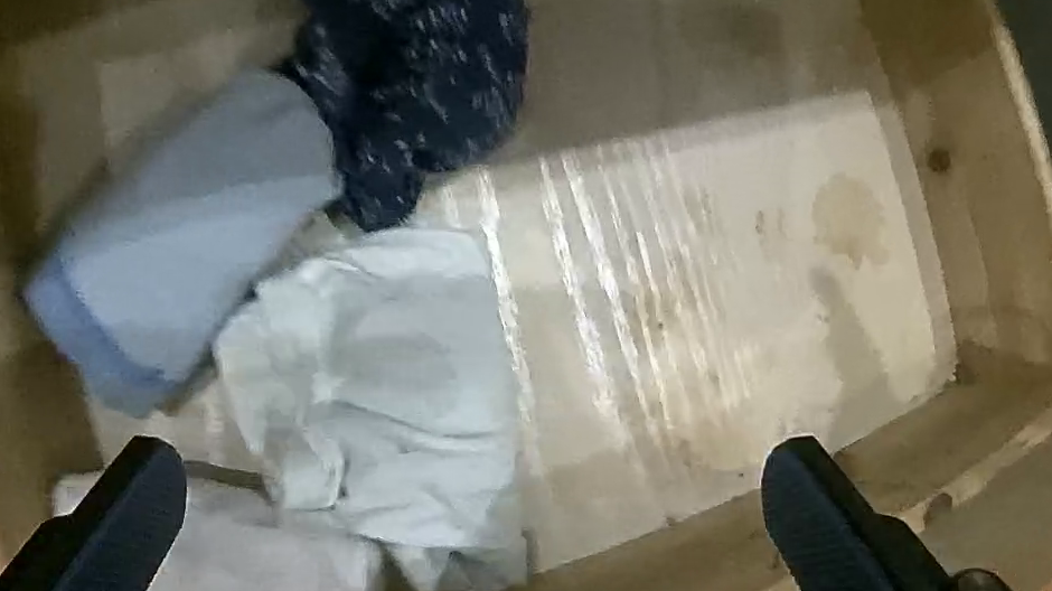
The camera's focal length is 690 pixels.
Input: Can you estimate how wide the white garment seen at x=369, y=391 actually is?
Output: 8 cm
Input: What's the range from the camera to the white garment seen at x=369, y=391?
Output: 20 cm
